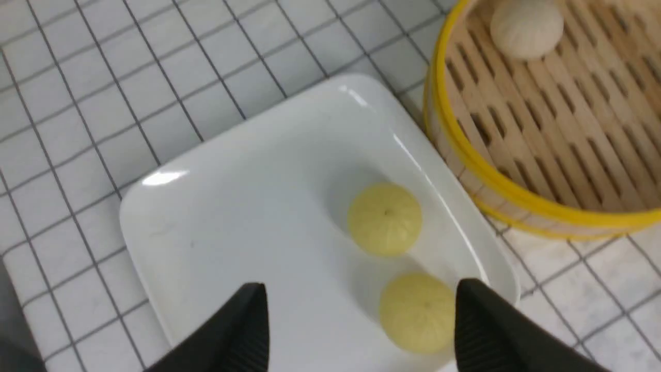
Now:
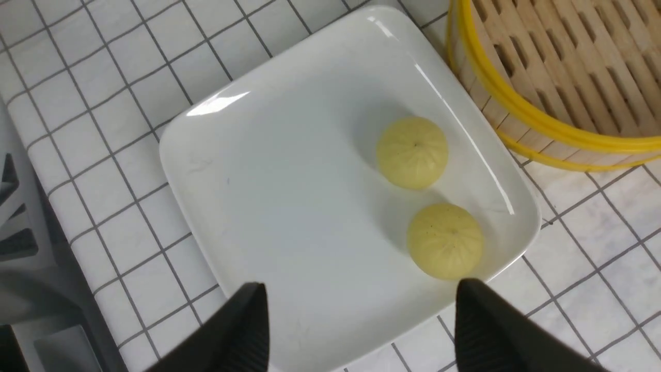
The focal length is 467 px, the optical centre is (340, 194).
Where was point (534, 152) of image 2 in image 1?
[513, 220]
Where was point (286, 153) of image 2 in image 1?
[255, 218]
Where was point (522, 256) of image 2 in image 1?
hidden
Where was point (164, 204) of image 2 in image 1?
[124, 267]
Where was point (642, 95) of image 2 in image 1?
[621, 166]
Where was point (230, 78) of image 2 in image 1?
[201, 139]
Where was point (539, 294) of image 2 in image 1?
hidden
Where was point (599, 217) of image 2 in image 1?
[581, 287]
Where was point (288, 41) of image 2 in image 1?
[262, 104]
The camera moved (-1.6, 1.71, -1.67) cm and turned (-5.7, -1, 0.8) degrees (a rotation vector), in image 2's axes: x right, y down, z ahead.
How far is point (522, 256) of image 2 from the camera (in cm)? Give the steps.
In image 1: hidden, so can't triangulate
Depth by eye ~ 36.6 cm
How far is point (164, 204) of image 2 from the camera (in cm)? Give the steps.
In image 1: (124, 267)
Lens distortion: small
Without the rotation = (124, 267) rotated by (5.7, 1, -0.8) degrees = (137, 222)
Disparity in x = 137 - 164 = -27 px
Pixels from centre = 137 - 340 = -203 px
Depth = (focal length * move right - pixels from centre * move ahead) / disparity = (467 * (-1.6) - (-203) * (-1.67)) / (-27) = (-747.2 - 339.01) / (-27) = -1086.21 / (-27) = 40.2 cm
